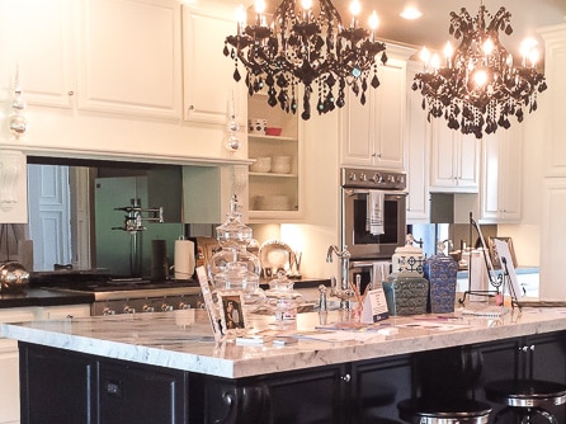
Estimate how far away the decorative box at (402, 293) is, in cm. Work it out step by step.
Endpoints: (382, 287), (428, 287)
Actual size ≈ 21.2 cm
Size in the image = 428 - 382 = 46 px
Focal length ≈ 880 px
Depth = focal length · actual size / size in the image = 880 · 21.2 / 46 = 405.6 cm
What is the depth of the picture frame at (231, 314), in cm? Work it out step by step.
Endpoints: (229, 292), (235, 331)
Actual size ≈ 14.3 cm
Size in the image = √((235 - 229)² + (331 - 292)²) = 39 px
Depth = focal length · actual size / size in the image = 880 · 14.3 / 39 = 322.7 cm
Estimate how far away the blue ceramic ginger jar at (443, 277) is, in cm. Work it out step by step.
Endpoints: (443, 248), (443, 313)
Actual size ≈ 30.5 cm
Size in the image = 313 - 248 = 65 px
Depth = focal length · actual size / size in the image = 880 · 30.5 / 65 = 412.9 cm
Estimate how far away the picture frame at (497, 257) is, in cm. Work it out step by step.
Endpoints: (498, 236), (498, 267)
Actual size ≈ 15.9 cm
Size in the image = 267 - 236 = 31 px
Depth = focal length · actual size / size in the image = 880 · 15.9 / 31 = 451.4 cm
